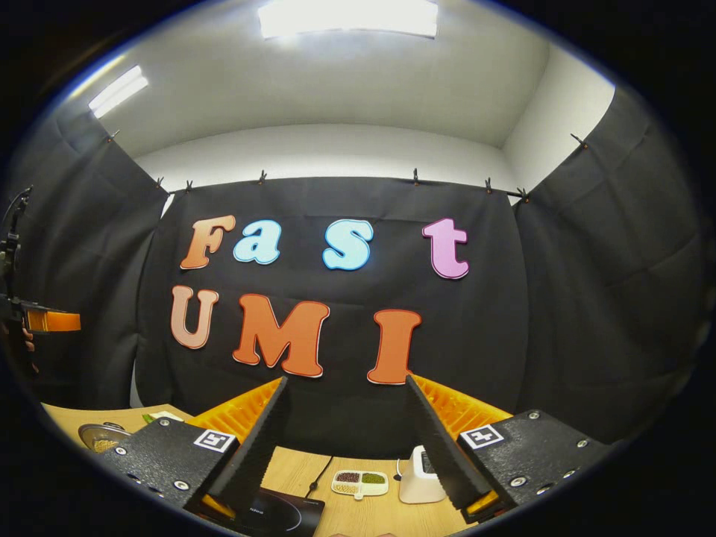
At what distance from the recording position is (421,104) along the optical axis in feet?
5.325

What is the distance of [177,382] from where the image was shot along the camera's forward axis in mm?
726

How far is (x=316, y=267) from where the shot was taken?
845mm

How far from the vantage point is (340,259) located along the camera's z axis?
84.9 centimetres

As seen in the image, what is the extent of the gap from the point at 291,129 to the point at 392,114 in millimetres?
992

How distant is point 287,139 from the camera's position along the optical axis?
187.3cm

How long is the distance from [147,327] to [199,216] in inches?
26.99

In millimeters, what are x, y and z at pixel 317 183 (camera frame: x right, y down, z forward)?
(-181, -439, 1023)

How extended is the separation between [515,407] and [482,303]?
0.522 metres

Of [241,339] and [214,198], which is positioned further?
[214,198]

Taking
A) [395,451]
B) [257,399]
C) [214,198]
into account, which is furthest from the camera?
[214,198]

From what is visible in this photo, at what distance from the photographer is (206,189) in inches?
42.03

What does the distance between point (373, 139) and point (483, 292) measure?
183.2 cm

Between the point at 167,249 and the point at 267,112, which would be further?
the point at 267,112

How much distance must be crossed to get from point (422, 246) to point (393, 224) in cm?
15.0

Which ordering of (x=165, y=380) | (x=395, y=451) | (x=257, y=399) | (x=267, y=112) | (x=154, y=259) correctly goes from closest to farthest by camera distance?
1. (x=257, y=399)
2. (x=395, y=451)
3. (x=165, y=380)
4. (x=154, y=259)
5. (x=267, y=112)

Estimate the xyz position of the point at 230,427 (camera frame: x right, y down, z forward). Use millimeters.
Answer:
(-61, 88, 79)

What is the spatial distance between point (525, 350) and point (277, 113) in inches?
107.54

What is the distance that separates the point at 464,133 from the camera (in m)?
1.889

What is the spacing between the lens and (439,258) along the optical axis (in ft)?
2.771

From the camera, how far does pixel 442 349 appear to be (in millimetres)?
740

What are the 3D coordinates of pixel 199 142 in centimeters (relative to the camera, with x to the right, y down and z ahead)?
(-176.9, -165.4, 190.4)

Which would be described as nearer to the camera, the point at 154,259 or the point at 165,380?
the point at 165,380
